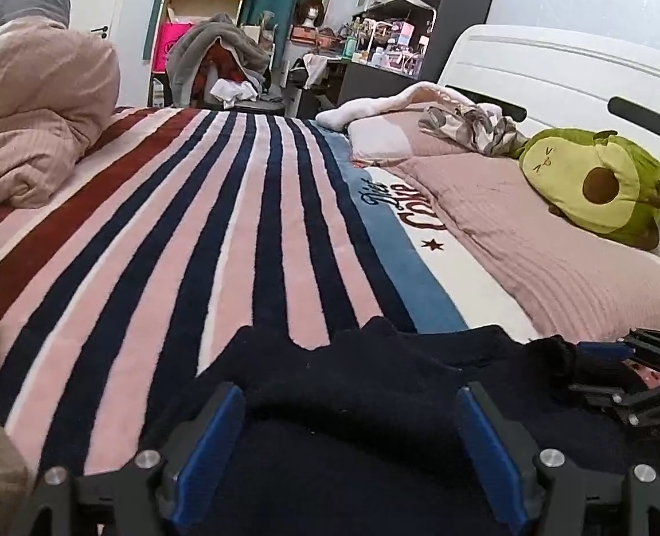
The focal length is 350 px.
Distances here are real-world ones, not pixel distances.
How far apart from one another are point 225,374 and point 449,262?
1.181ft

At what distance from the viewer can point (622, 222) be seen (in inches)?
18.91

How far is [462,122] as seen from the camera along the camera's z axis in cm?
81.4

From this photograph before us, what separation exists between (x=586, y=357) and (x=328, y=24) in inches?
120.46

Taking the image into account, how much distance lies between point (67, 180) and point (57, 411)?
47.3 centimetres

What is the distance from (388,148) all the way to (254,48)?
149.4 centimetres

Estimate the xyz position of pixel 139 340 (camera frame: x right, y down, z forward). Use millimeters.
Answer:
(-152, 55, 245)

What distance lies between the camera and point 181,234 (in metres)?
0.403

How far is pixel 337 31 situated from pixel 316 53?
31.2 cm

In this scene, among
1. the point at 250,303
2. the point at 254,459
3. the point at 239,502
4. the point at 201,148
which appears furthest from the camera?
the point at 201,148

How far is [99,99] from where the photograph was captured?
1.785ft

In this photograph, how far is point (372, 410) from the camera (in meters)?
0.186

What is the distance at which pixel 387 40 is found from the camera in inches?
73.60

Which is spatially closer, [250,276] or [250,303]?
[250,303]

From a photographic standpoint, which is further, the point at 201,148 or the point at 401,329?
the point at 201,148

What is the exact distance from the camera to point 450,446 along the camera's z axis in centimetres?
17.0

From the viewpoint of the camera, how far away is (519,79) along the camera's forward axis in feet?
3.009

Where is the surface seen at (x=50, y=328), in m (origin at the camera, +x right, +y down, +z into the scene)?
(-0.238, 0.045, 0.225)

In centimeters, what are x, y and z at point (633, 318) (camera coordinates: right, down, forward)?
(36.7, 5.3, 30.4)

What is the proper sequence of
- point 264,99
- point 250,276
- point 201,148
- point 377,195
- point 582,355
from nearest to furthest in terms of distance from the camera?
point 582,355
point 250,276
point 377,195
point 201,148
point 264,99

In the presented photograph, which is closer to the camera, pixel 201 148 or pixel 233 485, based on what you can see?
pixel 233 485

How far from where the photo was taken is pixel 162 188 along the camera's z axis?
0.508 m

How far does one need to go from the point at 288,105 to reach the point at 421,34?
3.603ft
